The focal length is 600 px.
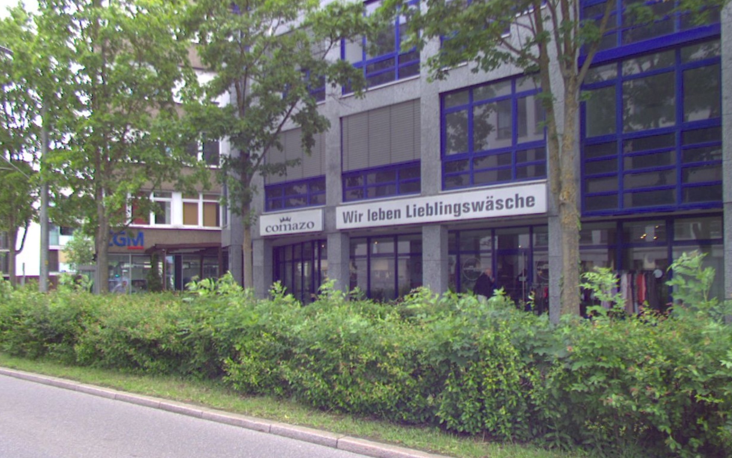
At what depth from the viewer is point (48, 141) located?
24.1 m

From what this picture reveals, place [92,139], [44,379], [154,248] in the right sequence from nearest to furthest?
[44,379]
[92,139]
[154,248]

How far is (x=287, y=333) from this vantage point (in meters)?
6.98

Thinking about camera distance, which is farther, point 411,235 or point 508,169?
point 411,235

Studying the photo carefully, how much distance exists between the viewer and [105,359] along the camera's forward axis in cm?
988

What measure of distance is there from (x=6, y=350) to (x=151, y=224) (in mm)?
20082

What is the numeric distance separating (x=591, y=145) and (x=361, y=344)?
10.9 m

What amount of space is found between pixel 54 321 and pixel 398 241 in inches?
508

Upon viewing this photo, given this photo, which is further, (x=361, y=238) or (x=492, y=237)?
(x=361, y=238)

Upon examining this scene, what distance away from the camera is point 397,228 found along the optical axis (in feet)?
59.5

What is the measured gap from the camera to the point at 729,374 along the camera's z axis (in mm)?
4232

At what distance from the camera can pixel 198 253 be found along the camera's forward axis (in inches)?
1258

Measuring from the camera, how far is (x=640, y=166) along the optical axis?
14.7 metres

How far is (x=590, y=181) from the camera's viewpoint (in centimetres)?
1533

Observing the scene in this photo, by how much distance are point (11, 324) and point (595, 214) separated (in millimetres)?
13531

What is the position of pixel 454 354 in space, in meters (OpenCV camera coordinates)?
(0.81, 1.13, 5.49)

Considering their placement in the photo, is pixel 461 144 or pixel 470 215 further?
pixel 461 144

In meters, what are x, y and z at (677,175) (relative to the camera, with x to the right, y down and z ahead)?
(7.04, -1.15, 14.09)

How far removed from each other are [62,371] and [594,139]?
13.0 meters

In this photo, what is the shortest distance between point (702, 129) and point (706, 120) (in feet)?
0.69

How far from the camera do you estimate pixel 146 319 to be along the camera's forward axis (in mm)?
9335

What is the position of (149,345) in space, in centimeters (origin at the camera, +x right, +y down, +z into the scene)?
(-342, 178, 918)

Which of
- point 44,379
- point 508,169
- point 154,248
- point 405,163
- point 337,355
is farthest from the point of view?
point 154,248
